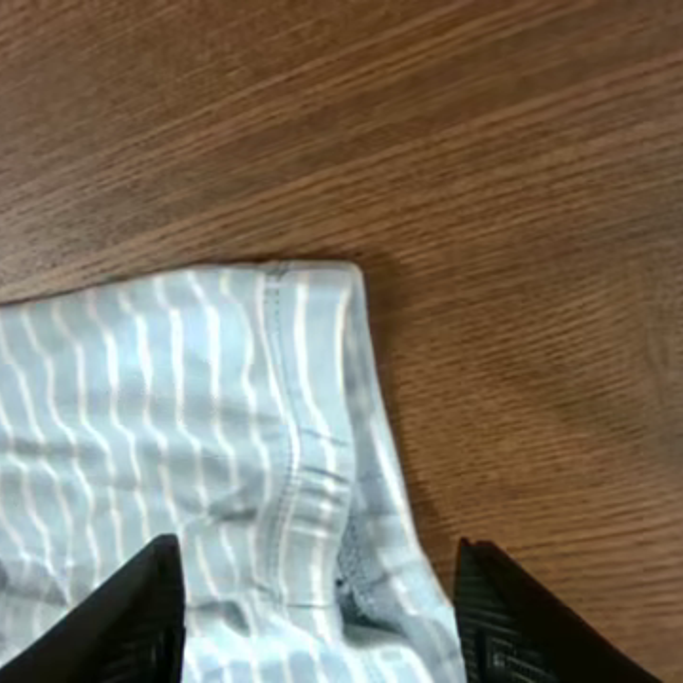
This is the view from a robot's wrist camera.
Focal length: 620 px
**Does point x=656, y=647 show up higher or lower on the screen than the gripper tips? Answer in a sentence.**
In the photo, point x=656, y=647 appears lower than the gripper tips.

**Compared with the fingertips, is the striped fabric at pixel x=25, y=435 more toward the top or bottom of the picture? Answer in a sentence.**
The striped fabric at pixel x=25, y=435 is nearer the top of the picture than the fingertips.

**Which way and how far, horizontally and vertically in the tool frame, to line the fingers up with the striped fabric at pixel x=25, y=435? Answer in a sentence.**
It's 3.7 inches to the left and 1.3 inches down in the gripper's frame.

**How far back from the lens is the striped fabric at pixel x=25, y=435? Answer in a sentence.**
It's 7.4 inches away.

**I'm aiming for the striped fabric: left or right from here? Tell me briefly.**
The striped fabric? left.

